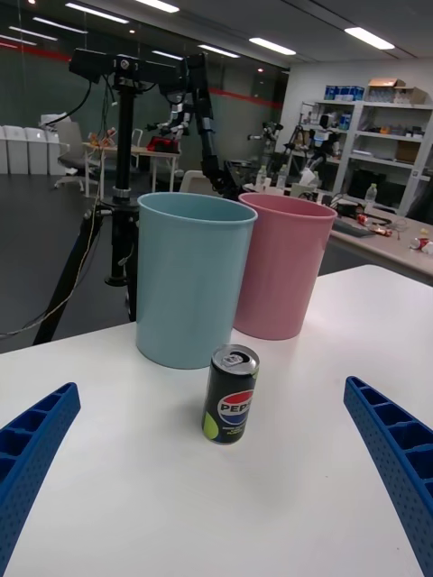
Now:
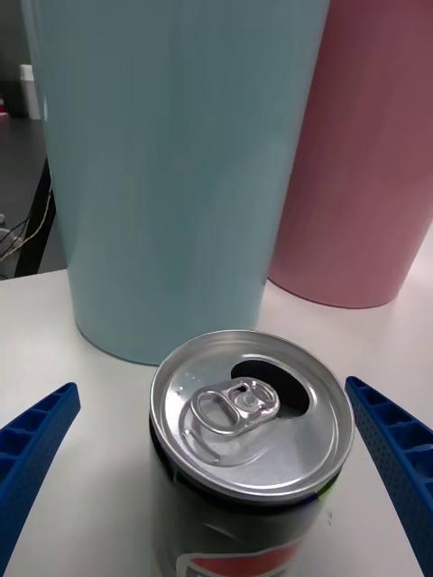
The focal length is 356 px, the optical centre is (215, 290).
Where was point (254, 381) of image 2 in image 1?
[236, 355]
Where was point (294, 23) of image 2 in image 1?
[242, 243]
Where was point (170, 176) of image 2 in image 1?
[200, 291]
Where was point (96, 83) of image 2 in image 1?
[177, 263]
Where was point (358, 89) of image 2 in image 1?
[269, 245]
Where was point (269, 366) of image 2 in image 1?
[239, 352]
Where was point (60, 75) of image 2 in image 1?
[163, 259]
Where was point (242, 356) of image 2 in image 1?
[232, 350]
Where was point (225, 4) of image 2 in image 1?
[221, 244]
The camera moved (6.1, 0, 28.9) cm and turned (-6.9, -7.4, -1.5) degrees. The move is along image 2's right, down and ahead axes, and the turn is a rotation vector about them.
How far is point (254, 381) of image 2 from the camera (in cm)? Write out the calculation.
In image 1: (236, 355)
Lens distortion: small
Without the rotation = (236, 355) rotated by (6.9, 7.4, 1.5) degrees = (281, 313)
Shift in y = 313 − 381 = -68 px
Pixels from centre = 313 − 290 = 23 px
Depth = (focal length × move down − pixels from centre × move ahead) / shift = (356 × 0 − 23 × 28.9) / (-68) = (0 − 664.7) / (-68) = -664.7 / (-68) = 9.8 cm
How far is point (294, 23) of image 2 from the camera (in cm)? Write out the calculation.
In image 1: (242, 243)
Lens distortion: small
Without the rotation = (242, 243) rotated by (6.9, 7.4, 1.5) degrees = (292, 198)
Shift in y = 198 − 23 = 175 px
Pixels from centre = 198 − 290 = -92 px
Depth = (focal length × move down − pixels from centre × move ahead) / shift = (356 × 0 − (-92) × 28.9) / 175 = (0 − (-2658.8)) / 175 = 2658.8 / 175 = 15.2 cm
